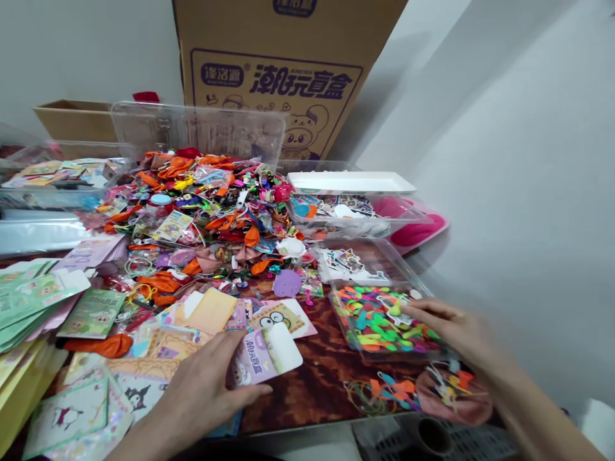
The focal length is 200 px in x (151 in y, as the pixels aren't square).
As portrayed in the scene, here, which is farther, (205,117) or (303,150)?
(303,150)

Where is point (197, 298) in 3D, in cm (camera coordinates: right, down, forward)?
(-19.8, 16.8, 33.1)

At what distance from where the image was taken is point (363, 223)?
0.632m

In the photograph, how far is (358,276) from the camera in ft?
1.795

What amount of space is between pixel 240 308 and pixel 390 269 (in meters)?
0.417

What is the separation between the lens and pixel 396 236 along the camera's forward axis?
1009mm

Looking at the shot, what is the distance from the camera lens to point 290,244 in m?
0.508

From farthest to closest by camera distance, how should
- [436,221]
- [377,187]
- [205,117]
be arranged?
[436,221], [377,187], [205,117]

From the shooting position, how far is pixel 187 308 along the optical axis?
315 mm

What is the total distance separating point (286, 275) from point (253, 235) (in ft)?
0.474

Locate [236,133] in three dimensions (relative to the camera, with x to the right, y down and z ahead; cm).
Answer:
(-22.4, -41.8, 61.3)

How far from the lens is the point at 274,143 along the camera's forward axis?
0.578 m

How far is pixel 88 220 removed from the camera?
33.8 centimetres

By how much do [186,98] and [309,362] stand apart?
85.5 centimetres

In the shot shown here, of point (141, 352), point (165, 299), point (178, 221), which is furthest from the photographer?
point (178, 221)

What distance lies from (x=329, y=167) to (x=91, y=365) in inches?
38.64

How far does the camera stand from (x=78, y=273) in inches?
9.17

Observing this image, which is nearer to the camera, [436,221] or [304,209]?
[304,209]

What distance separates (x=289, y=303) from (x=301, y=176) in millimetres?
498

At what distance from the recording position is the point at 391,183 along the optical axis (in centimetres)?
75.5

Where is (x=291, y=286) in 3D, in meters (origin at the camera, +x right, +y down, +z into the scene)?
(-0.037, 0.162, 0.457)

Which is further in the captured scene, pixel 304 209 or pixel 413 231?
pixel 413 231

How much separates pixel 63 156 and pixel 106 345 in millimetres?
913
